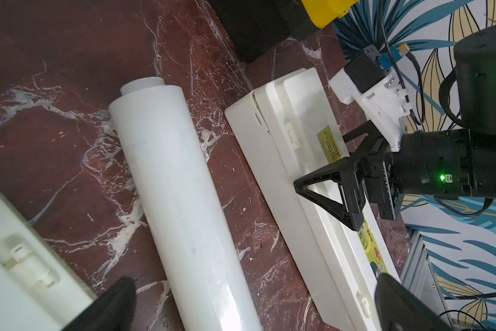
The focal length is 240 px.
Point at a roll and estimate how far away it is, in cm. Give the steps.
Pixel: (150, 115)
Endpoints: (153, 239), (223, 215)
Size in pixels = sqrt((223 - 153)^2 + (239 - 215)^2) = 74 px
True size: about 6.4 cm
Depth = focal length * true size / size in pixels = 240 * 6.4 / 74 = 20.8 cm
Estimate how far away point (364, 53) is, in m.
0.220
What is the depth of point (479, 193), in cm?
20.1
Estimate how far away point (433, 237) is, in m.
0.654
